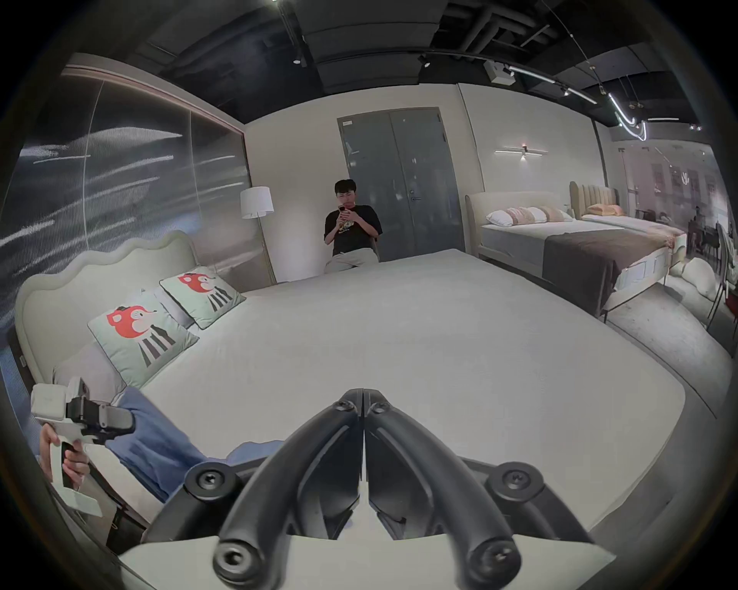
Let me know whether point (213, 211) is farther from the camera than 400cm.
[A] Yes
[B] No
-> B
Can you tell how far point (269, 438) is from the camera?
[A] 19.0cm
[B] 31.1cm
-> B
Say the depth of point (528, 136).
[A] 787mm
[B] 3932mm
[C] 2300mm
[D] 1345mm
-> C
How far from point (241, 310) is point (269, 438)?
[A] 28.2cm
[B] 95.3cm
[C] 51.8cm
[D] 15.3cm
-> B
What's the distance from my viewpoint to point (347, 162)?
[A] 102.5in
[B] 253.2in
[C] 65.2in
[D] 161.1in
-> A
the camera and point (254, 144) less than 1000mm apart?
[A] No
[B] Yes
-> A
